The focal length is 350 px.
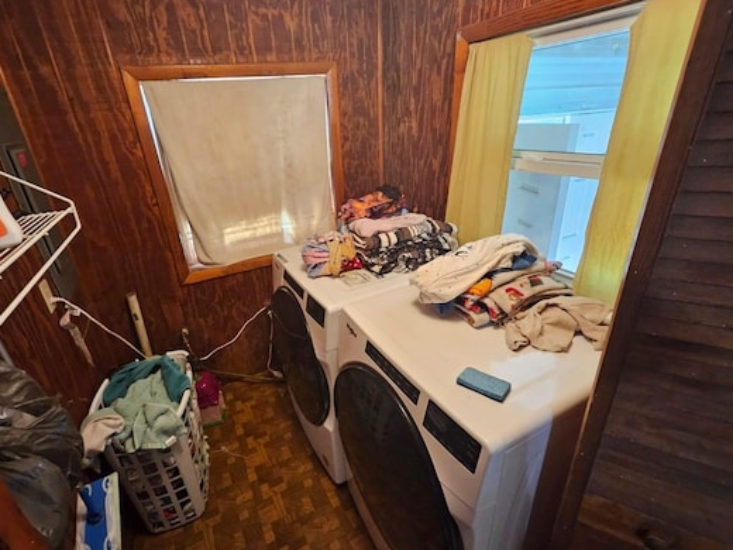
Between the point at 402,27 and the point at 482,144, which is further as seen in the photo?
the point at 402,27

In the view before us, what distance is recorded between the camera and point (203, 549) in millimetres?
1410

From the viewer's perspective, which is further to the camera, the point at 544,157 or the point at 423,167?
the point at 423,167

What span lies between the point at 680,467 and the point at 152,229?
2.05m

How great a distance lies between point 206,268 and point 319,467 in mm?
1205

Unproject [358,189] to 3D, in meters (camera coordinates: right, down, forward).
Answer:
(-0.06, -0.53, 2.22)

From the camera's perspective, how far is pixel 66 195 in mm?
1528

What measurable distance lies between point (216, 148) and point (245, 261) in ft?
2.04

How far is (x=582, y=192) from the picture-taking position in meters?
1.54

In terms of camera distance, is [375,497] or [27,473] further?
[375,497]

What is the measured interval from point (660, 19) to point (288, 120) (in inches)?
59.2

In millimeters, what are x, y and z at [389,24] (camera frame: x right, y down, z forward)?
(115, -1322, 1873)

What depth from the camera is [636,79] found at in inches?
40.3

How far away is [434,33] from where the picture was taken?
1635 millimetres

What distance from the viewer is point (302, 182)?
79.8 inches

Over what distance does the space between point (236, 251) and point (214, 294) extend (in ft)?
0.91

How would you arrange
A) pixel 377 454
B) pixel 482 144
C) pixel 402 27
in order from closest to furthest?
1. pixel 377 454
2. pixel 482 144
3. pixel 402 27

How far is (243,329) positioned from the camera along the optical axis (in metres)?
2.16

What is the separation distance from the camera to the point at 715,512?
0.61 meters

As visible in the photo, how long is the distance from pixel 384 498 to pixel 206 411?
4.05 feet

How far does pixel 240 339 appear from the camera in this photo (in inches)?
85.5

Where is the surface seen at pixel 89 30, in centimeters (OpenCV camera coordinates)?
(-113, -100, 138)

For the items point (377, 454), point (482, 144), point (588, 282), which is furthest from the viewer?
point (482, 144)
